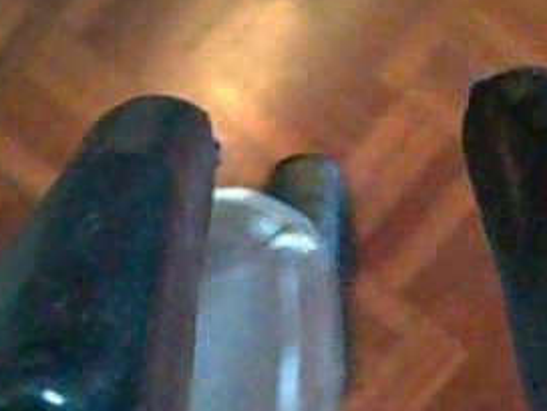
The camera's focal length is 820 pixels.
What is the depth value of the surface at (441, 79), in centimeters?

Depth: 61 centimeters.

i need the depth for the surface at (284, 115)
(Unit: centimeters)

It's 63 centimeters away.

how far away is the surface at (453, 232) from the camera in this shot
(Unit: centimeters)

That's 63 centimeters.

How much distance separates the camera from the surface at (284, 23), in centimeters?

I'd say 61 centimeters.

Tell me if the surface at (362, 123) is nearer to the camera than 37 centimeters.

no

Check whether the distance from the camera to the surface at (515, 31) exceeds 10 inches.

yes

